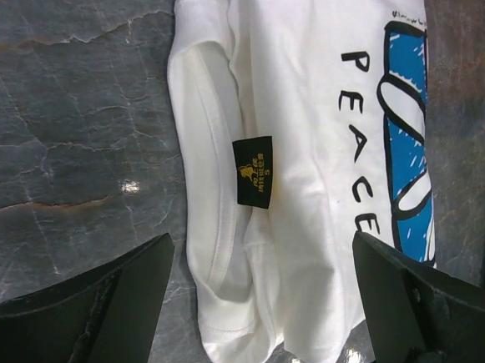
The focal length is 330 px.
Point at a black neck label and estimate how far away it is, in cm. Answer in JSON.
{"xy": [254, 153], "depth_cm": 18.5}
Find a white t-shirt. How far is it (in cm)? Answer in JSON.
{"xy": [324, 76], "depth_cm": 20.0}
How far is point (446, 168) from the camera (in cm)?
42.0
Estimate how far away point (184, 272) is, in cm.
19.7
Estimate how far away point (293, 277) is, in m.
0.195
